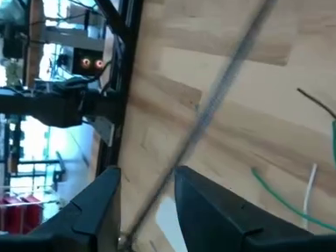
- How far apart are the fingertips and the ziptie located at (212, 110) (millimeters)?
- 264 mm.
